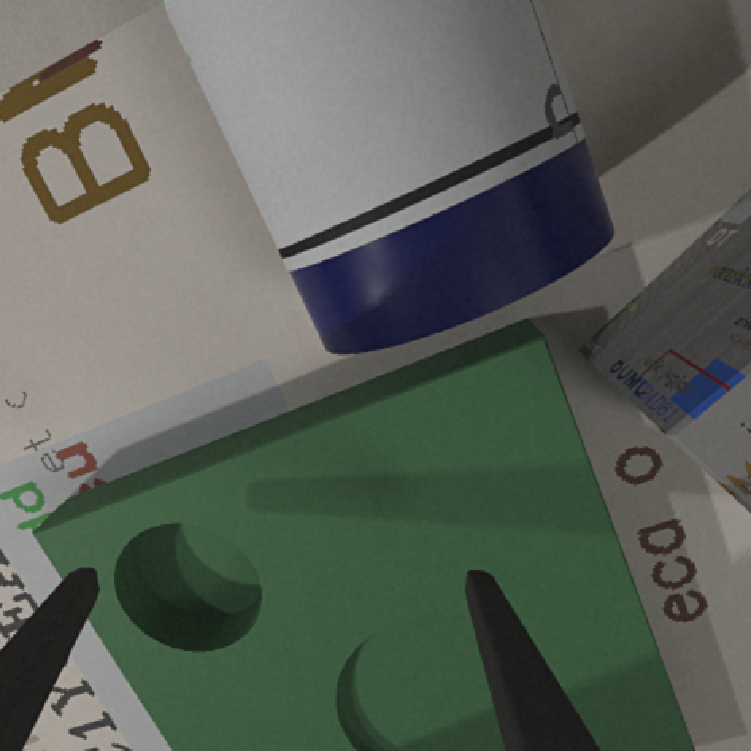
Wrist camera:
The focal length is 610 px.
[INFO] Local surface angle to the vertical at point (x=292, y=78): 66 degrees
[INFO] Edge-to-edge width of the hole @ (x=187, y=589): 4 cm
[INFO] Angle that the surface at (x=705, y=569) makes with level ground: 0 degrees
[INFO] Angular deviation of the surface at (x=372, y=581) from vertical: 90 degrees
